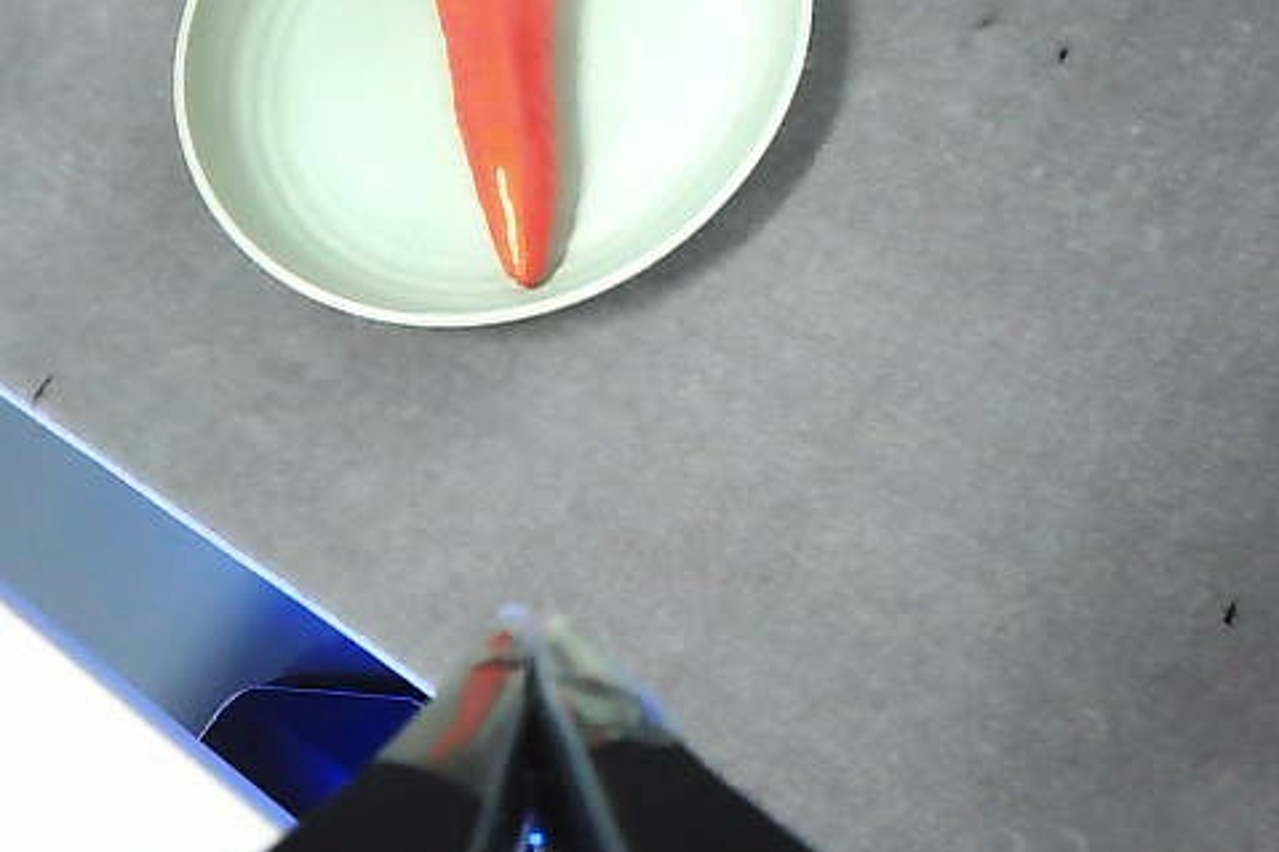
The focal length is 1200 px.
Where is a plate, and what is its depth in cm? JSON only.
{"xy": [313, 102], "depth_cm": 40.1}
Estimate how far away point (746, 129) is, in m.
0.349
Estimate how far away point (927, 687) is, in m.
0.309
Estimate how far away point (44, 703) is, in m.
0.351
